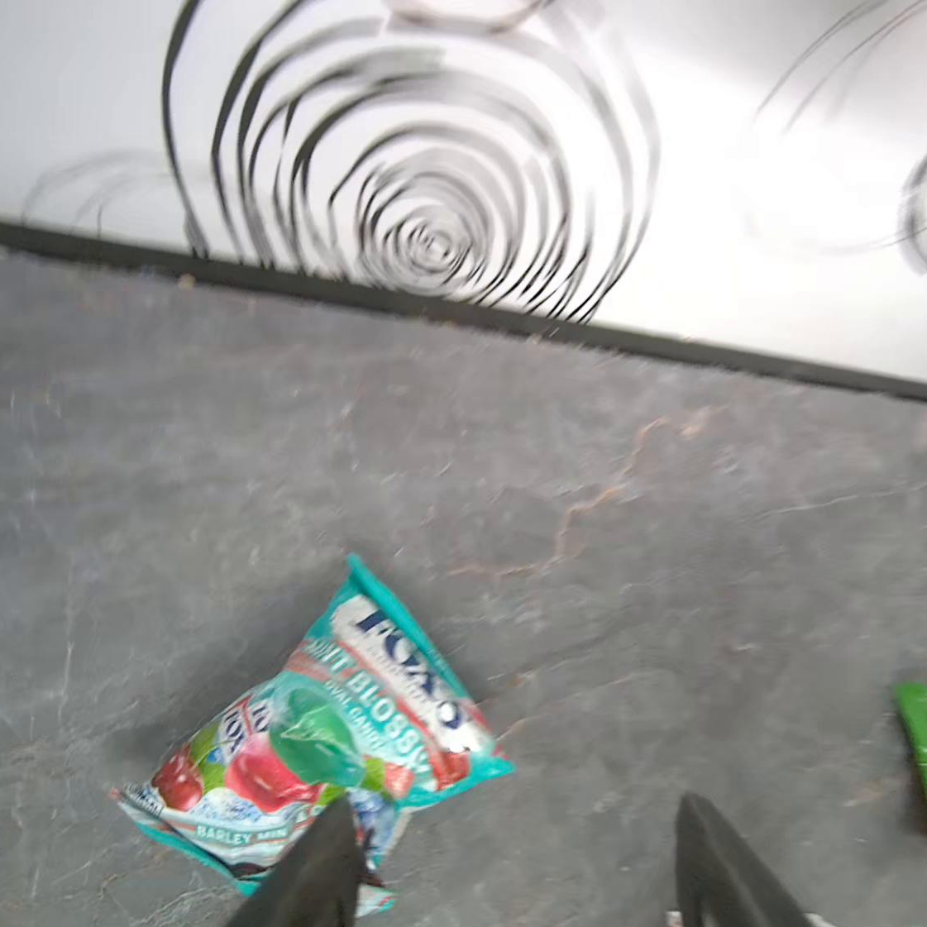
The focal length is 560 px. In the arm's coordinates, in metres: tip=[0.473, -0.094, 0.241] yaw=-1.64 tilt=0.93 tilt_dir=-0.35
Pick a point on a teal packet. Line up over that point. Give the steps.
Teal packet: at (363, 725)
Going straight down, the gripper lands at: (385, 782)
Error right in the picture ≈ -0.012 m
Error up in the picture ≈ 0.021 m
Picture right, in the arm's axes = (cos(yaw), sin(yaw)) = (cos(-1.64), sin(-1.64)) = (-0.069, -0.998)
Picture up, in the arm's axes = (-sin(yaw), cos(yaw)) = (0.998, -0.069)
Move = error right × picture right + error up × picture up = -0.012 × (-0.069, -0.998) + 0.021 × (0.998, -0.069) = (0.022, 0.011) m
Target = tip + move = (0.473, -0.094) + (0.022, 0.011) = (0.495, -0.083) m
Distance to move = √(0.022² + 0.011²) = 0.025 m
Lined up before the move (within 0.02 m)? 0.025 ≥ 0.02, so no
